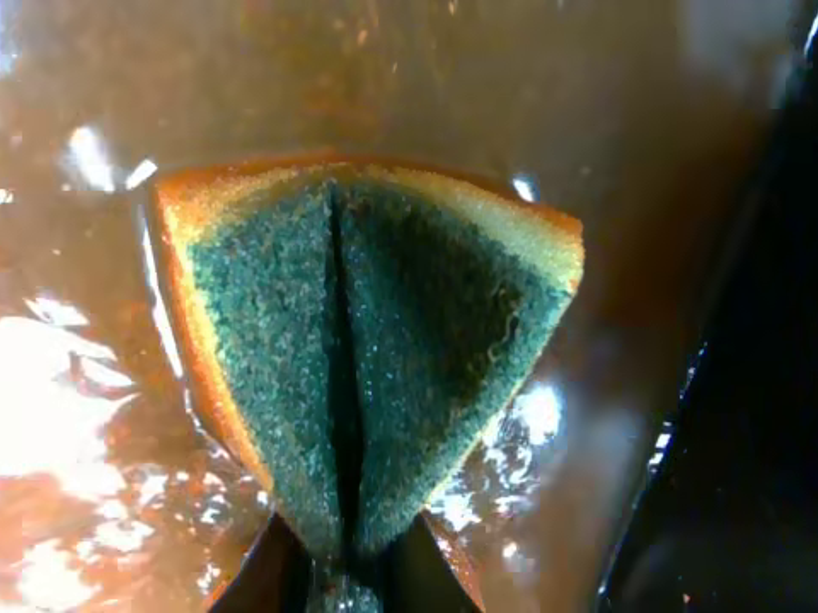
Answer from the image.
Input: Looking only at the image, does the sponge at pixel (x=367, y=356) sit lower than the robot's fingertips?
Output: no
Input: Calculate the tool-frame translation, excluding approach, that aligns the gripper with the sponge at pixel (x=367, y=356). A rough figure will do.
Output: 3 mm to the right / 35 mm up
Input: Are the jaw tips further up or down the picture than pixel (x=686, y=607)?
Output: up
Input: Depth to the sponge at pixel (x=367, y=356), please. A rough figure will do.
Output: ~72 mm
